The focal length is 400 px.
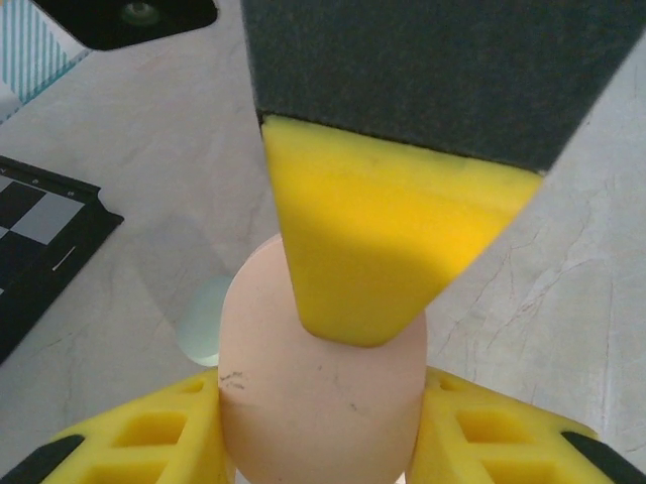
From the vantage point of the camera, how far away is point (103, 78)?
0.48 meters

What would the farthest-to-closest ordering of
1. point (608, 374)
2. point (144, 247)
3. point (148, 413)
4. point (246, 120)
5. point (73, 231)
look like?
point (246, 120)
point (144, 247)
point (73, 231)
point (608, 374)
point (148, 413)

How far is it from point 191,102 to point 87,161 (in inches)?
4.93

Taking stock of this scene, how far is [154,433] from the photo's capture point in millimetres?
68

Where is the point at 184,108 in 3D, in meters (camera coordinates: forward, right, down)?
(0.432, -0.146, -0.148)

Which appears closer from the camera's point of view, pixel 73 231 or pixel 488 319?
pixel 488 319

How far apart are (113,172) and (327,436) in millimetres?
384

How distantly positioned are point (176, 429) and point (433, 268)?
0.05m

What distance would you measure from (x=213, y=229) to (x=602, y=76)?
0.32 meters

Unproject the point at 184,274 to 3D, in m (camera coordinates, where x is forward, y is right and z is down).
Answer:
(0.310, -0.104, 0.025)

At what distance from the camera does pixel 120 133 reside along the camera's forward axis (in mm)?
417

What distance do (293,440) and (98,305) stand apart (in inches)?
11.03

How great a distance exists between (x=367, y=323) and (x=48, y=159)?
45.2cm

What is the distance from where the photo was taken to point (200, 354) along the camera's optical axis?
0.25 metres

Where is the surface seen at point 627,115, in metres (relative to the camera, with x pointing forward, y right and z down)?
(0.369, 0.292, -0.120)

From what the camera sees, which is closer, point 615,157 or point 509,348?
point 509,348

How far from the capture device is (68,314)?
0.979 ft

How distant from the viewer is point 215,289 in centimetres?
27.1

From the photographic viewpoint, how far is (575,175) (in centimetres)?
33.3

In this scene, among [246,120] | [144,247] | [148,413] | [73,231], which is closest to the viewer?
[148,413]

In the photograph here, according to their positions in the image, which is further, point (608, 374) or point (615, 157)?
point (615, 157)

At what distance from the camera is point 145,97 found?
1.479 feet

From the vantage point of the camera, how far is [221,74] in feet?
1.52
